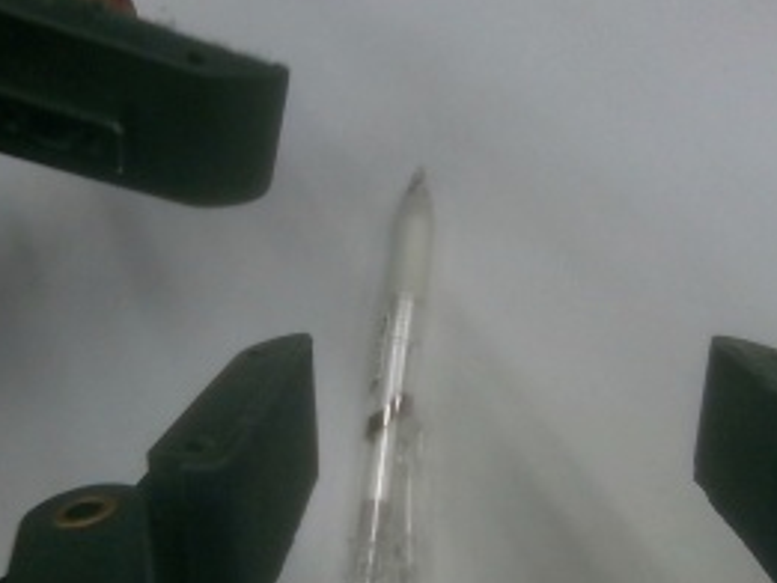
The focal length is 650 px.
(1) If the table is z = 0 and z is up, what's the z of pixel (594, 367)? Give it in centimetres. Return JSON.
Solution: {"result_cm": 0.0}
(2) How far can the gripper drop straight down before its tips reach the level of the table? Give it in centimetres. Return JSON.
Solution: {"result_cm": 5.9}
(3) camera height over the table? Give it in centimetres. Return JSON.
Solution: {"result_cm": 15.9}
